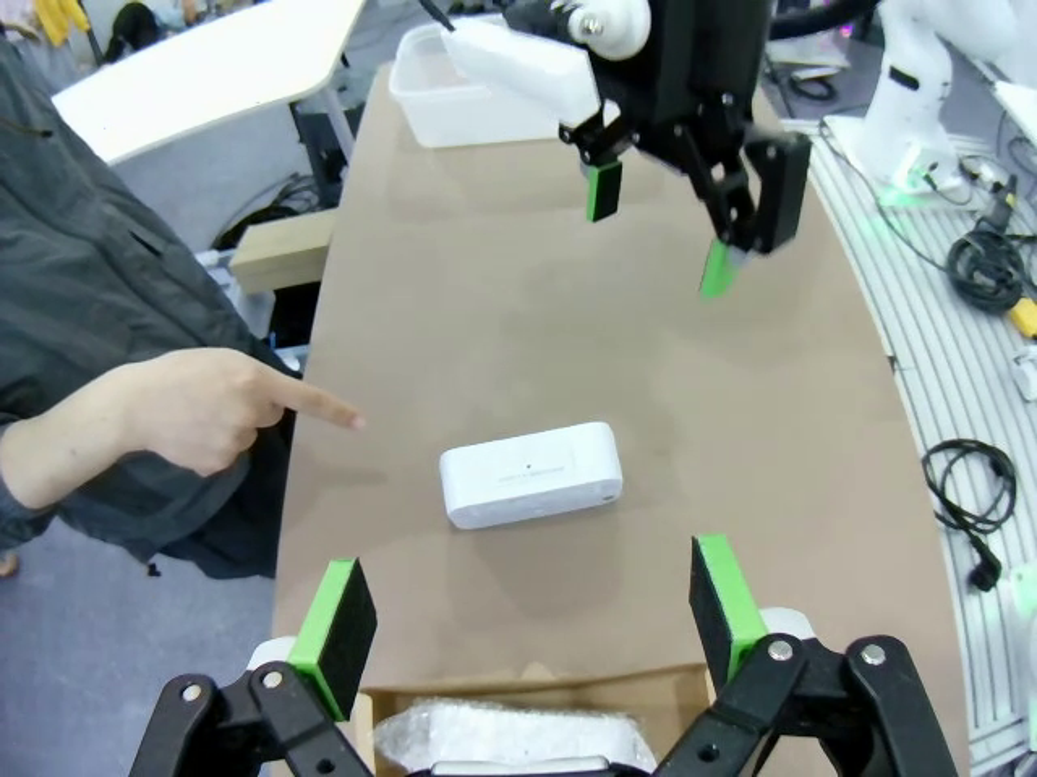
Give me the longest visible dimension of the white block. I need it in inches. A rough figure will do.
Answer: 5
